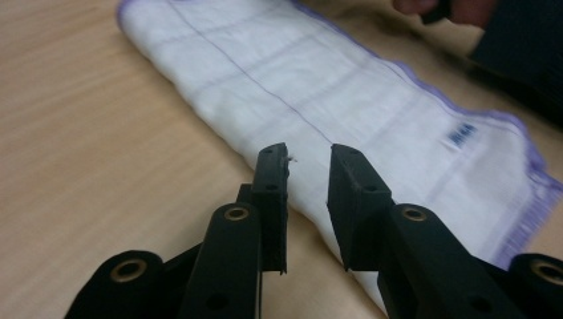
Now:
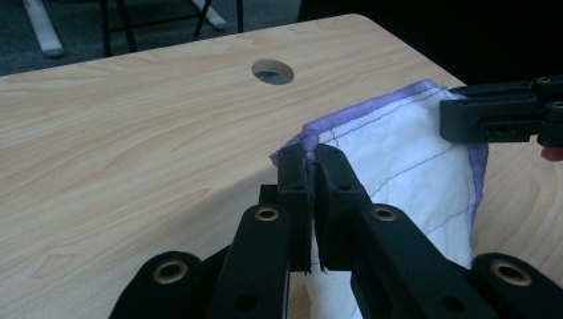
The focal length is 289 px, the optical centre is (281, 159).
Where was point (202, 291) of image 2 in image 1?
on the gripper
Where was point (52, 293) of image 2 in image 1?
out of view
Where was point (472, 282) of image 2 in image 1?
on the gripper
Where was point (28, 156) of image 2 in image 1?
out of view
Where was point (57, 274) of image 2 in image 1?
out of view
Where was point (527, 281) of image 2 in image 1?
on the gripper
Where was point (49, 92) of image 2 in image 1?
out of view
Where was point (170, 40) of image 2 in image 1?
out of view
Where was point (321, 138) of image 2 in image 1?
moved
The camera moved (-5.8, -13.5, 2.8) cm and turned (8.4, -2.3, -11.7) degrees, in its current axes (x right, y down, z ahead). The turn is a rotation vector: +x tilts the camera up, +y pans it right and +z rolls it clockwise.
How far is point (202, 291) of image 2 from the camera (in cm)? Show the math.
In image 1: it moves with the camera, so can't triangulate
Depth by eye ≈ 5.8 cm
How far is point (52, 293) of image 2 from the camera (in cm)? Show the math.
In image 1: out of view, so can't triangulate
Depth by eye ≈ 16.1 cm
